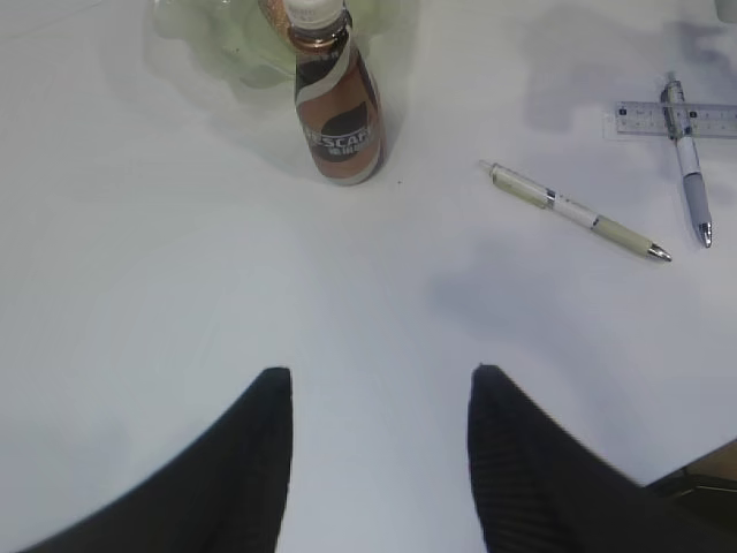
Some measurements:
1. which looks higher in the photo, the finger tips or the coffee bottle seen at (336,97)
the coffee bottle seen at (336,97)
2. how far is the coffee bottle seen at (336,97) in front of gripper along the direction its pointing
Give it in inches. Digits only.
10.4
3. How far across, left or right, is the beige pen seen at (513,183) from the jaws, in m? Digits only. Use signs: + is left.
-0.101
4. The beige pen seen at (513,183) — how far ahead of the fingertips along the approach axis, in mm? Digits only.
309
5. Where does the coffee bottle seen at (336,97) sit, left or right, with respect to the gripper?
left
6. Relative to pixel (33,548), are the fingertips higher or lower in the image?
higher
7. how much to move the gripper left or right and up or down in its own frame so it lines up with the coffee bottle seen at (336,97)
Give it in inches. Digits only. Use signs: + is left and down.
[1.0, -1.6]
